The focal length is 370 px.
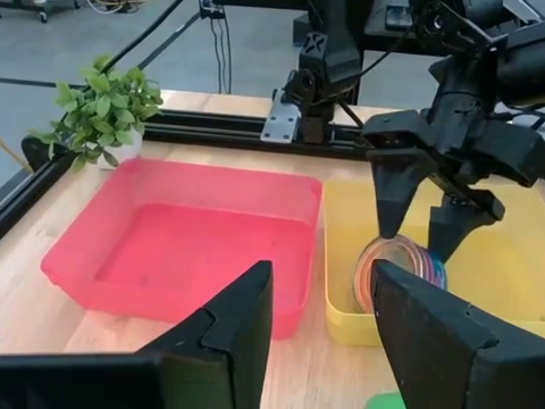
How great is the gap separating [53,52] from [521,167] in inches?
151.19

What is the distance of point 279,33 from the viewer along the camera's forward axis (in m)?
3.449

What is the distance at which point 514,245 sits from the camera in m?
0.433

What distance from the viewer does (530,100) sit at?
293mm

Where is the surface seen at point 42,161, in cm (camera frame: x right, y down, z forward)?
(-35.3, -6.5, 57.9)

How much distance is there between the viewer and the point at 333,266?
1.407 ft

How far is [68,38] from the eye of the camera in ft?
11.474

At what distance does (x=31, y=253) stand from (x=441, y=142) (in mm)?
469

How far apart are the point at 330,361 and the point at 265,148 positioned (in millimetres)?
351

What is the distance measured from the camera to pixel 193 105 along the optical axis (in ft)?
2.289

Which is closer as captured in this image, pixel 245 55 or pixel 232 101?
pixel 232 101

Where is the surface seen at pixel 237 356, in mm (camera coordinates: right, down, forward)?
(-6, 27, 64)

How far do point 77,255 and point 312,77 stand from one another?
357 mm

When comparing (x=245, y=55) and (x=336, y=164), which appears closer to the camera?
(x=336, y=164)

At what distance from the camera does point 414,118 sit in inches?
11.20

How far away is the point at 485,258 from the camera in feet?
1.403

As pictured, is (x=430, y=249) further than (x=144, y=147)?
No
